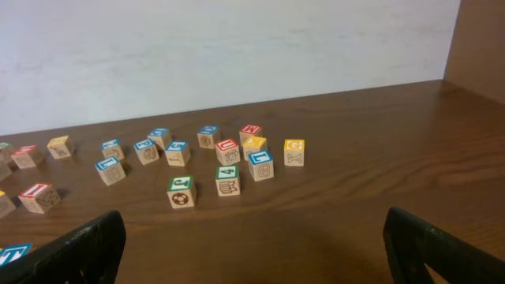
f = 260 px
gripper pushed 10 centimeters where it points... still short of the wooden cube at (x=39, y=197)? yes
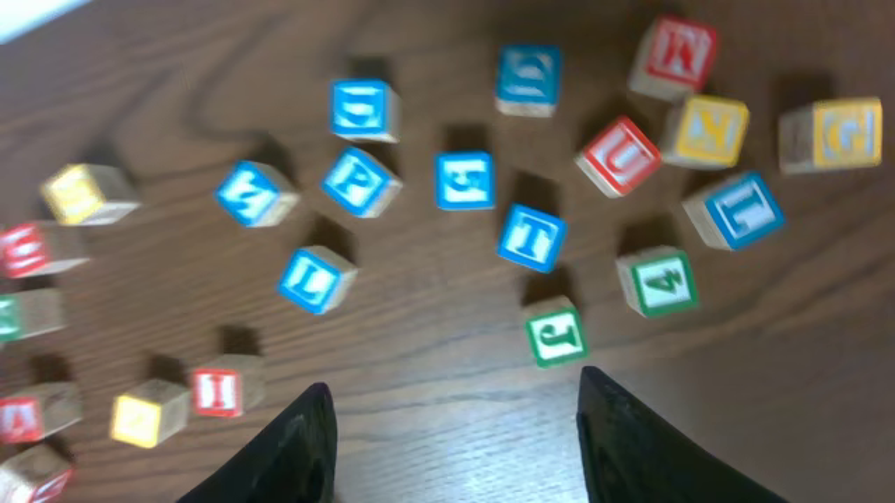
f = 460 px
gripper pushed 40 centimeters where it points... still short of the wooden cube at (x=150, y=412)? no
